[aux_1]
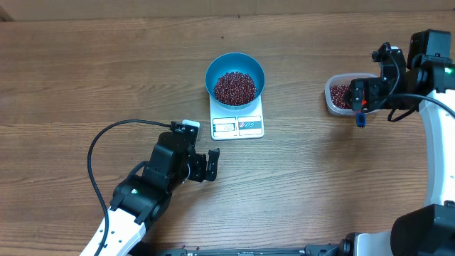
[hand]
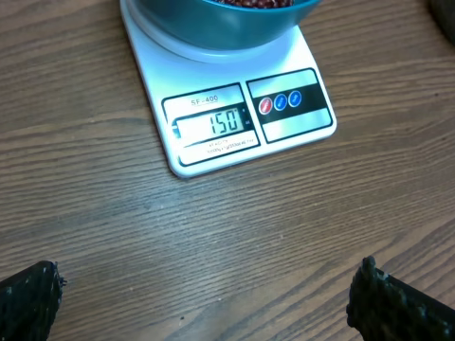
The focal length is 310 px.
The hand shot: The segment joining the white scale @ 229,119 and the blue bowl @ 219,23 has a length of 0.078 metres.
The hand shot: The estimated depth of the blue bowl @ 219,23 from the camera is 0.189 metres.
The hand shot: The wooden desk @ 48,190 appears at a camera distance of 0.217 metres.
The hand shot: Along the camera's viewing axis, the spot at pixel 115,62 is 0.259 metres out.
